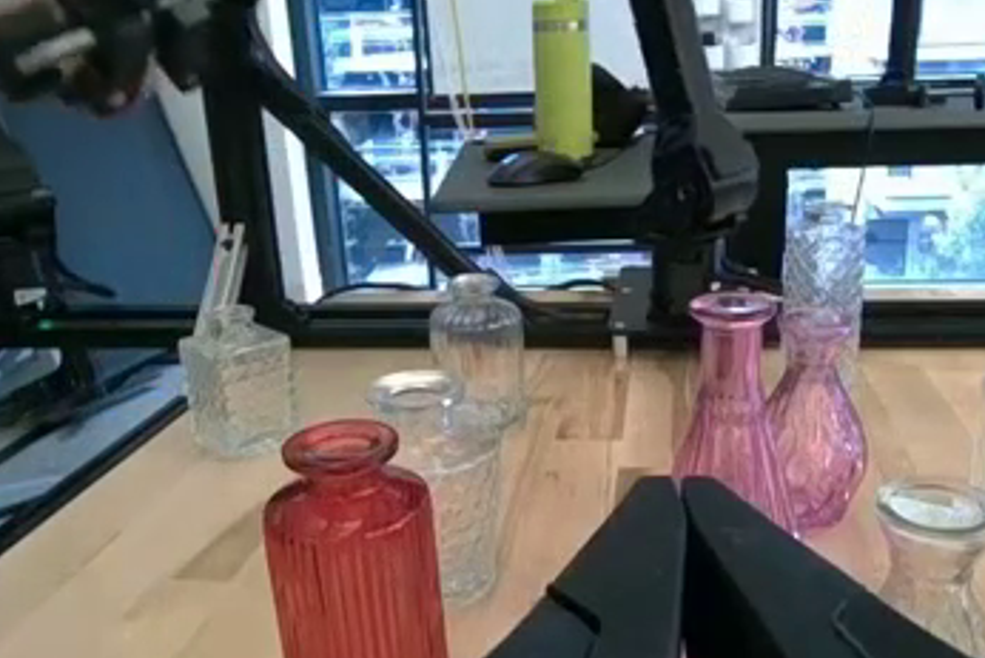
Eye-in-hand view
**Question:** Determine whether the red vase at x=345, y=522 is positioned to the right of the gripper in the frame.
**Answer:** No.

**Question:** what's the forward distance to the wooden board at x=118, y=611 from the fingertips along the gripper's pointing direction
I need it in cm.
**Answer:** 26.5

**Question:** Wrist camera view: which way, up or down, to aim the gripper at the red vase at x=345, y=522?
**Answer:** down

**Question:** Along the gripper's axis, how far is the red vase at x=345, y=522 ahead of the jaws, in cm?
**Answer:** 14.3

